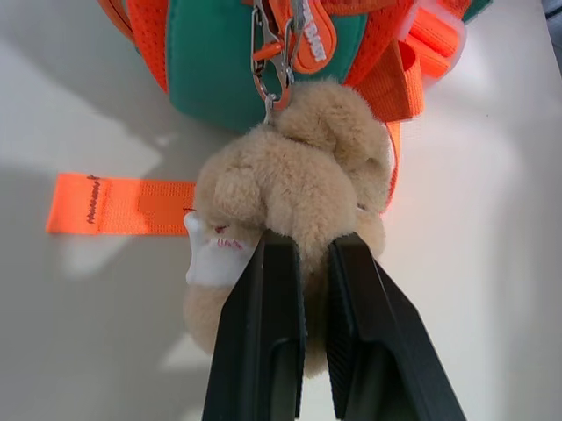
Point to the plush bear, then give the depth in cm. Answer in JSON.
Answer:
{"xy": [294, 194], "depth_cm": 8.6}

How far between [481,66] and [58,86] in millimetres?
271

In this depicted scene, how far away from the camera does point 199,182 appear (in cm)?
10.6

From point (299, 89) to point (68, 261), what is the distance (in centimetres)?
11.3

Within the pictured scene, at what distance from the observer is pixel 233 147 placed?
0.10m

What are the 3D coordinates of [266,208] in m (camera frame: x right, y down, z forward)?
(-0.004, -0.001, 0.091)

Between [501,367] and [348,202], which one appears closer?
[348,202]

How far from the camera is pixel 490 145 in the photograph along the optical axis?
22.6 cm

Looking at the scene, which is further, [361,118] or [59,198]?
[59,198]

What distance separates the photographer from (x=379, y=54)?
113mm

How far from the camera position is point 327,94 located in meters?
0.09

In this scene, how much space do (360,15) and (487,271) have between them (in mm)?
162

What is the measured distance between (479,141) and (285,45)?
0.19 m

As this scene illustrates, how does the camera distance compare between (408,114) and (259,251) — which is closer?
(259,251)

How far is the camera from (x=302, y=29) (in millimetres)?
88

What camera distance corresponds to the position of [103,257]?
5.49 inches

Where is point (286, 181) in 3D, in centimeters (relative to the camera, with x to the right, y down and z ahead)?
(0.2, -0.8, 8.8)

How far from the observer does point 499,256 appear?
0.20 metres
